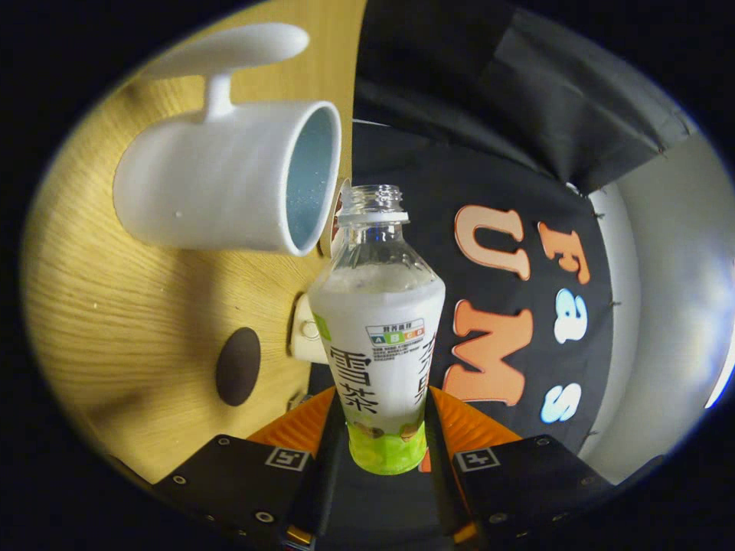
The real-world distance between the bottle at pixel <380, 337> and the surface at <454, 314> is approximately 551 mm.
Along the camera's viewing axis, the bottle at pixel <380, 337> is 82 mm out.
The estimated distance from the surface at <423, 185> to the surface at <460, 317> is 428 mm.
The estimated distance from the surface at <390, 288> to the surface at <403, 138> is 814 mm.
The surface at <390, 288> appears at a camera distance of 81 mm.
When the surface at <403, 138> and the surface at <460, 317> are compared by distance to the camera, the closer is the surface at <460, 317>.
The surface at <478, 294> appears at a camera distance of 601 mm.
